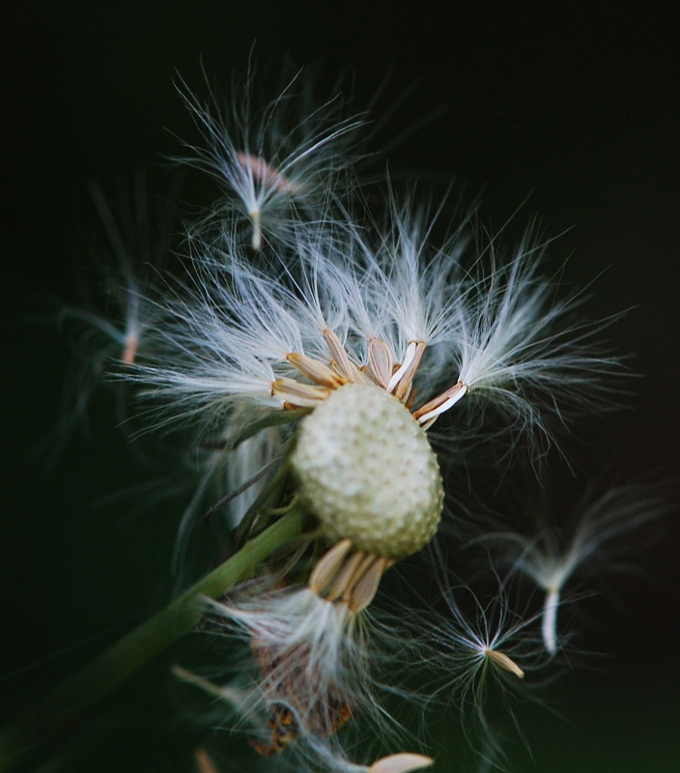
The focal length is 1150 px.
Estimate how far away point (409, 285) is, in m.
0.061
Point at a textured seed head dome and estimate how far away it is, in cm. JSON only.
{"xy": [370, 472], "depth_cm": 4.9}
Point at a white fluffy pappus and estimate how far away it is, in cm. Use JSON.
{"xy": [392, 313], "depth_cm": 6.0}
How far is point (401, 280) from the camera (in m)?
0.062
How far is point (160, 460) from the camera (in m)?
0.071
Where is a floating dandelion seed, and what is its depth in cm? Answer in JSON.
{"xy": [271, 156], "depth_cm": 6.4}
